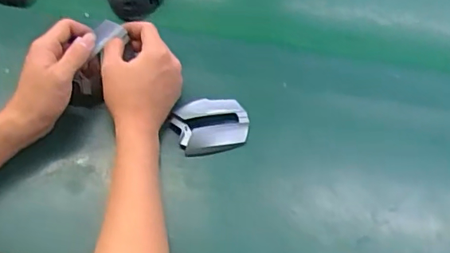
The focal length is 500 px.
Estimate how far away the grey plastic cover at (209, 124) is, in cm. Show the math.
Edges: (168, 124), (249, 124)
Real span ≈ 8.9 cm
Span in the image = 249 - 168 = 81 px
Distance from the camera = focal length * real span / span in the image = 500 * 8.9 / 81 = 54.9 cm
